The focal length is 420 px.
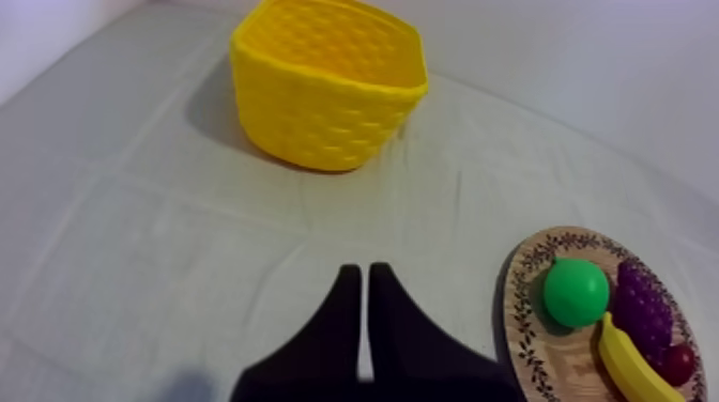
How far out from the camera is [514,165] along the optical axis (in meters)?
0.554

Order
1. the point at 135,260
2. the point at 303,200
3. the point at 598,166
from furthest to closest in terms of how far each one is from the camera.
the point at 598,166, the point at 303,200, the point at 135,260

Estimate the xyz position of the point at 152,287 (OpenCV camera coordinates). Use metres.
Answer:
(-0.166, 0.066, 0.299)

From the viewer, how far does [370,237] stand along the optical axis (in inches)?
15.58

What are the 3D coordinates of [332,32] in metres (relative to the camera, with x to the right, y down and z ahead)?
(-0.035, -0.227, 0.515)

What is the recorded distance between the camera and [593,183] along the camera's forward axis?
58.0cm

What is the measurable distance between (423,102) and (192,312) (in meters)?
0.466

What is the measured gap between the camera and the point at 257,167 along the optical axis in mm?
431

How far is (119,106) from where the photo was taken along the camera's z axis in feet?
1.468

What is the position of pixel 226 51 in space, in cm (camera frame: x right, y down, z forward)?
(-20.7, -23.8, 59.3)

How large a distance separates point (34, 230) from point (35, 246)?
0.068ft

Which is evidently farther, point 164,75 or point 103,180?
point 164,75

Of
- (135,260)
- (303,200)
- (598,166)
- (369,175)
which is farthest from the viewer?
(598,166)

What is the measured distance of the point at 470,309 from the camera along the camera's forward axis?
1.176 ft

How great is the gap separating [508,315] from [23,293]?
426mm

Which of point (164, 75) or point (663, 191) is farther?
point (663, 191)

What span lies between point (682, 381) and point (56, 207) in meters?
0.651

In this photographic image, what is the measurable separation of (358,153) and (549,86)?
1.437 feet

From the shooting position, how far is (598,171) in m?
0.616

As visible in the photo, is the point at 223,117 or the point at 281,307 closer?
the point at 281,307

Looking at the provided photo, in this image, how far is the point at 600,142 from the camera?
69.8cm

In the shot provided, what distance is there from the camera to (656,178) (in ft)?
2.214

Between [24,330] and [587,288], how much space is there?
1.575ft
